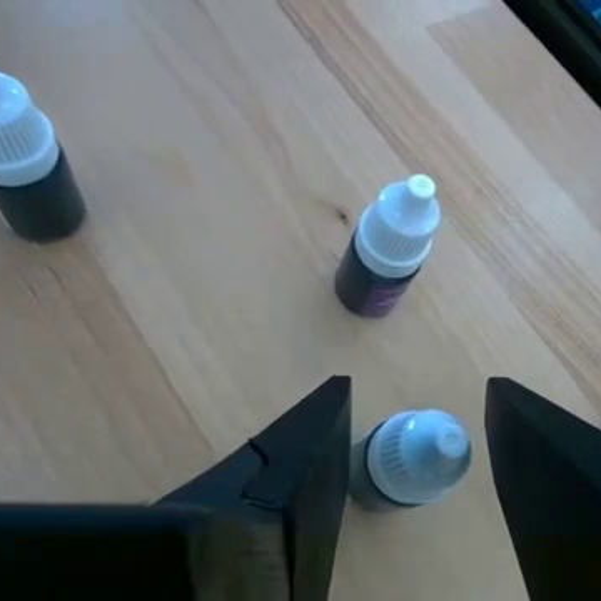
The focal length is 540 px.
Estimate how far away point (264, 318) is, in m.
0.143
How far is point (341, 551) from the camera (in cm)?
12.5
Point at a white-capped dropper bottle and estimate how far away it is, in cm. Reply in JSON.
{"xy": [389, 247], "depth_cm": 12.0}
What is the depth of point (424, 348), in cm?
15.1
